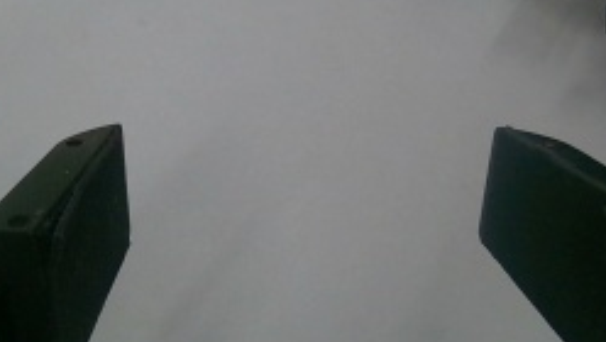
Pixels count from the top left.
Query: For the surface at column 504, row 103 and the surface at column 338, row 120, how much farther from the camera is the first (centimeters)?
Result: The surface at column 504, row 103 is farther by 3.5 centimeters.
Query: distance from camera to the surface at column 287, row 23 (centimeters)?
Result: 23.7 centimeters, roughly.
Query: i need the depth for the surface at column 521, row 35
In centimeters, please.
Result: Maybe 28.3 centimeters.
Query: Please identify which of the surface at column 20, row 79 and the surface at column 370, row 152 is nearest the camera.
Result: The closer one is the surface at column 20, row 79.
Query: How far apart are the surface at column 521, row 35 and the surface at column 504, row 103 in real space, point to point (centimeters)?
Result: I get 5.2 centimeters.
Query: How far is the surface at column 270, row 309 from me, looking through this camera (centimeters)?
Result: Depth: 17.5 centimeters.
